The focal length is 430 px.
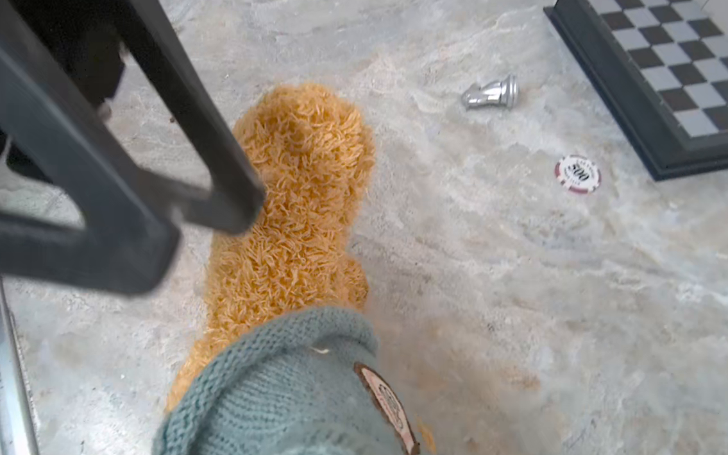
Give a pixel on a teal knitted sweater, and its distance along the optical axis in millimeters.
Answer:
(285, 411), 104 millimeters

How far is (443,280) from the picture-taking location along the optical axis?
35.5 cm

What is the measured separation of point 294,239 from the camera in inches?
7.32

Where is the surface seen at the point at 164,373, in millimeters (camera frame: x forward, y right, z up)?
(300, -147, -101)

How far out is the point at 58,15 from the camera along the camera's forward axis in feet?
0.380

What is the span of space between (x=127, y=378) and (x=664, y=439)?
1.252 feet

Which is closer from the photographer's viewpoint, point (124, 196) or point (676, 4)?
point (124, 196)

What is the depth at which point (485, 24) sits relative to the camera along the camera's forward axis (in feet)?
1.760

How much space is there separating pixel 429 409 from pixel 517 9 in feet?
1.504

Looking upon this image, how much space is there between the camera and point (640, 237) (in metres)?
0.392

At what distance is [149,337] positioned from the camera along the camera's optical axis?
313 millimetres

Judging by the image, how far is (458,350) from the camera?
325mm

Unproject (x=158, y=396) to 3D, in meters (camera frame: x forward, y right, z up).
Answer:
(0.291, -0.148, -0.113)

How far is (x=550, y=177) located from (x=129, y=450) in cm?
40.5

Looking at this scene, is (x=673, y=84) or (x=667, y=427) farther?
(x=673, y=84)

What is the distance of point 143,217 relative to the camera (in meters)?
0.068

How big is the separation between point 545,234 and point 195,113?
0.340 meters

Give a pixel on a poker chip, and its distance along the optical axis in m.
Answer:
(577, 175), 0.421 m
